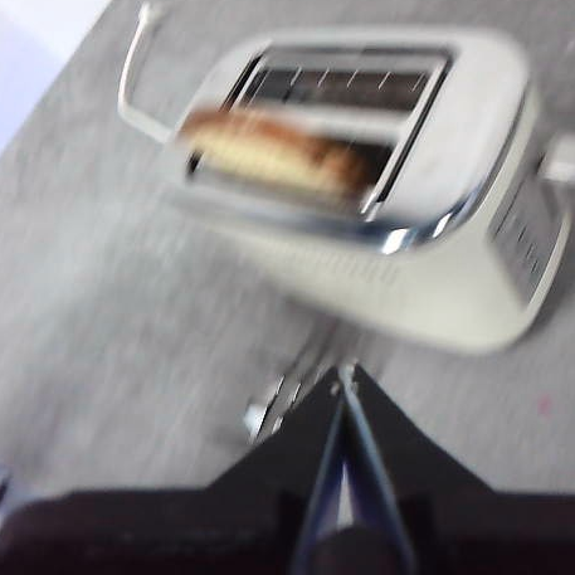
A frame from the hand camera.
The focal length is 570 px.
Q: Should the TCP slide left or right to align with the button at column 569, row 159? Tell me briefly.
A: Right.
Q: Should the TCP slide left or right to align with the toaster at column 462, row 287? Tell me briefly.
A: Right.
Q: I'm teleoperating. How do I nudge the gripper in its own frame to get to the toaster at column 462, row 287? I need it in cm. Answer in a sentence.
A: Shift 6.7 cm right, 5.5 cm down and 19.8 cm forward.
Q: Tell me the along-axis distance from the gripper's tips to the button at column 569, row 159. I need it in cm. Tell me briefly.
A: Close to 21.6 cm.
